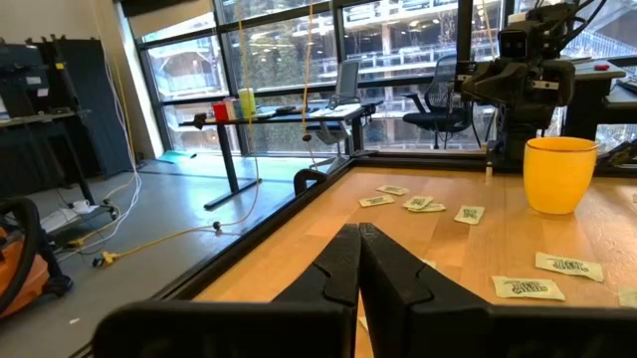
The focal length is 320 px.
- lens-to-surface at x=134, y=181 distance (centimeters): 415
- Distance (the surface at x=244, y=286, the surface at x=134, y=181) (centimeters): 441
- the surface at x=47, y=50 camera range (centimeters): 311
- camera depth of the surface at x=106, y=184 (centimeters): 382
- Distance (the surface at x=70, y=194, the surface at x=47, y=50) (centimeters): 144
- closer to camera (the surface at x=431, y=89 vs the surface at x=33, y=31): surface at x=431, y=89
